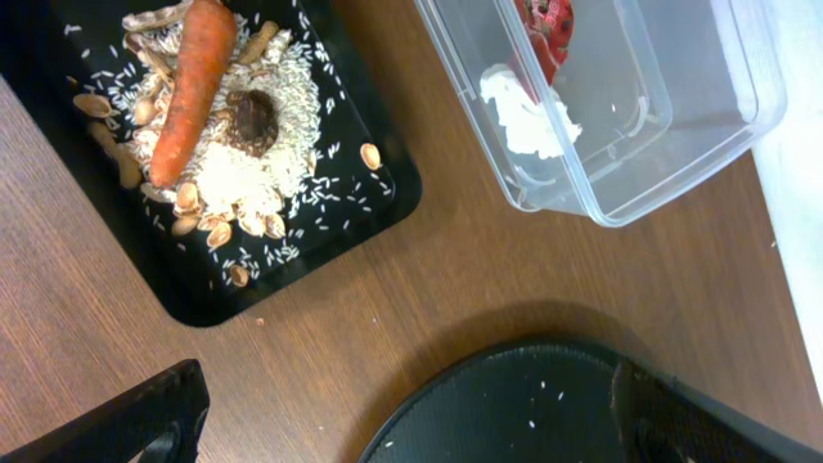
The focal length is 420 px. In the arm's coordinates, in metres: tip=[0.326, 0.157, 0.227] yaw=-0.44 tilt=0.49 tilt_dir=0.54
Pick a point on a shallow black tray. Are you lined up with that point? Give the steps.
Shallow black tray: pixel (181, 270)
Going straight down, the gripper lands at: (326, 261)
Error right in the image ≈ -0.099 m
Error up in the image ≈ -0.006 m
Image right, in the arm's axes = (cos(yaw), sin(yaw)) = (cos(-0.44), sin(-0.44)) = (0.905, -0.426)
Image up, in the arm's axes = (-sin(yaw), cos(yaw)) = (0.426, 0.905)
Move = error right * image right + error up * image up = -0.099 * (0.905, -0.426) + (-0.006) * (0.426, 0.905) = (-0.092, 0.037) m
Goal = tip + move = (0.326, 0.157) + (-0.092, 0.037) = (0.234, 0.194) m
Length of the move = sqrt((-0.092)^2 + 0.037^2) = 0.099 m
Lined up (within 0.02 m)? 0.099 >= 0.02, so no
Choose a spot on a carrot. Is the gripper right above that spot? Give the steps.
Carrot: pixel (210, 30)
Going straight down, the gripper lands at: (326, 261)
Error right in the image ≈ -0.073 m
Error up in the image ≈ 0.149 m
Image right, in the arm's axes = (cos(yaw), sin(yaw)) = (cos(-0.44), sin(-0.44)) = (0.905, -0.426)
Image up, in the arm's axes = (-sin(yaw), cos(yaw)) = (0.426, 0.905)
Move = error right * image right + error up * image up = -0.073 * (0.905, -0.426) + 0.149 * (0.426, 0.905) = (-0.003, 0.166) m
Goal = tip + move = (0.326, 0.157) + (-0.003, 0.166) = (0.323, 0.323) m
Length of the move = sqrt((-0.003)^2 + 0.166^2) = 0.166 m
Lined up (within 0.02 m)? 0.166 >= 0.02, so no
